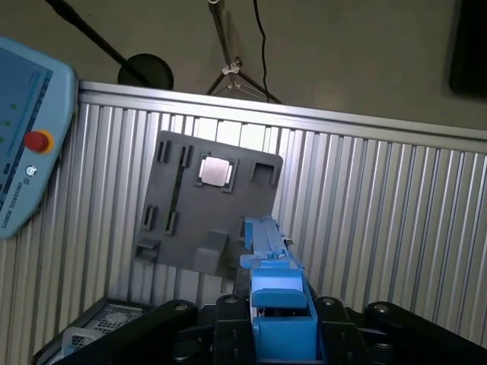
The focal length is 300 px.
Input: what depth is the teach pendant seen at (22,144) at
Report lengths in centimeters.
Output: 46.6
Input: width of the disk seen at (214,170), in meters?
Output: 0.051
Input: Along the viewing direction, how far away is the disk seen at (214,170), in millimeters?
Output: 479
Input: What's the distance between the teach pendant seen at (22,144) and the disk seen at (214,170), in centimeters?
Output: 30.4
